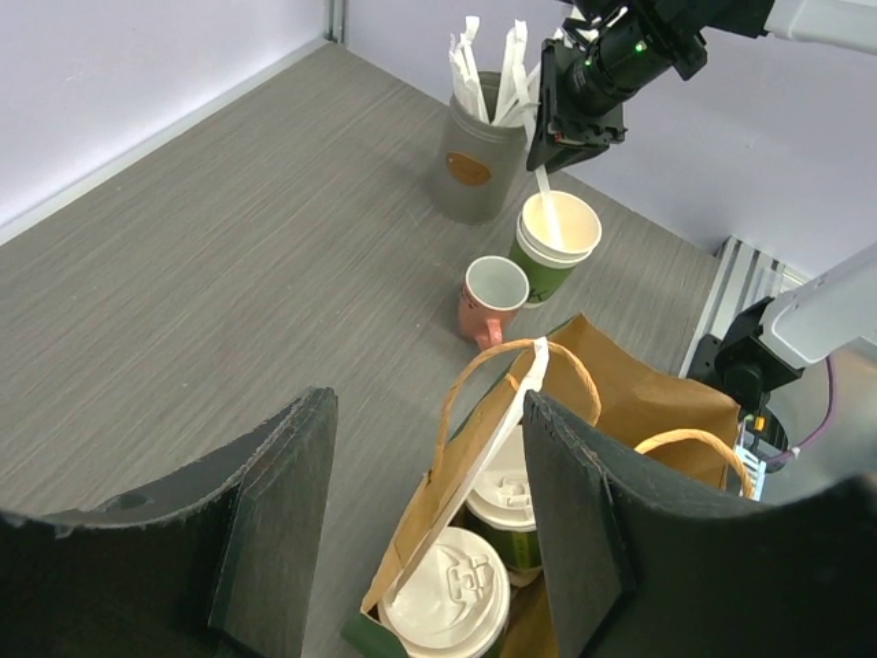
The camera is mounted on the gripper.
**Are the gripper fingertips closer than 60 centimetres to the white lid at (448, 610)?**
Yes

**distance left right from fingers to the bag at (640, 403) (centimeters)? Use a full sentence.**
I need to move sideways to line up with the bag, and the move is 13.1 centimetres right.

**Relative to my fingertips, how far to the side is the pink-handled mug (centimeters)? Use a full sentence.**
The side offset from the fingertips to the pink-handled mug works out to 6.5 centimetres right.

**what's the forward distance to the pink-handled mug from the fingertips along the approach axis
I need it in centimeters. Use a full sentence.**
The forward offset of the pink-handled mug from the gripper's fingertips along the approach axis is 31.8 centimetres.

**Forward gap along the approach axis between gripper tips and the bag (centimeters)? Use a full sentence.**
The fingertips would come level with the bag after a forward move of 9.9 centimetres.

